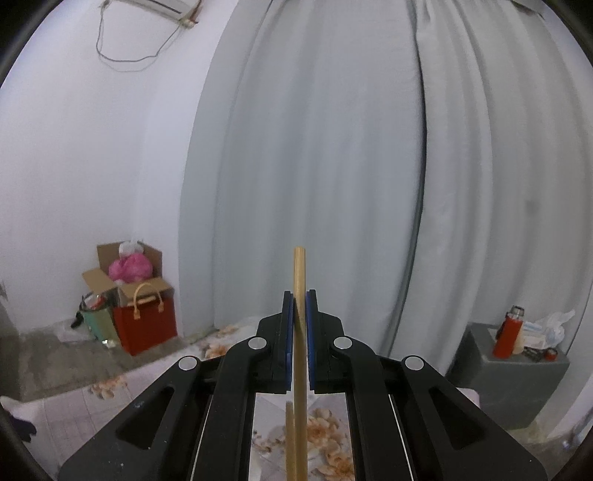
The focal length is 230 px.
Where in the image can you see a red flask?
(508, 335)

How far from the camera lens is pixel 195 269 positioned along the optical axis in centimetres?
114.6

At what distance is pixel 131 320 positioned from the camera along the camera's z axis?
889mm

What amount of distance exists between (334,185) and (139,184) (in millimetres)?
1242

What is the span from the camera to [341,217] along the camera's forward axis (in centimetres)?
84.9

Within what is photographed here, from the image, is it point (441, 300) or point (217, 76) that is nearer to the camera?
point (441, 300)

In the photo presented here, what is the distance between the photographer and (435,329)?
0.695 meters

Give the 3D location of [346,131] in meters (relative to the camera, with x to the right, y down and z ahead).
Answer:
(0.187, -0.454, 0.806)

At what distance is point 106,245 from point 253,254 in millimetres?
1038

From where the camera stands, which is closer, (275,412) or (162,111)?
(275,412)

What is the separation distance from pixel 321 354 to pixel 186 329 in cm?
133.6

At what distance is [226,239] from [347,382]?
1.160 metres

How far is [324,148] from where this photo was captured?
85.6 cm

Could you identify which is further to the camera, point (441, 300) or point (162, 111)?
point (162, 111)

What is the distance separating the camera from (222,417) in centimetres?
4.4

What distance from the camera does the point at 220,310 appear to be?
1243mm

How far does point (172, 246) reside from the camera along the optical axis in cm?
106.8

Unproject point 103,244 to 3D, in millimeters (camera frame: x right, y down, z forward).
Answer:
(-1264, -14, 1095)
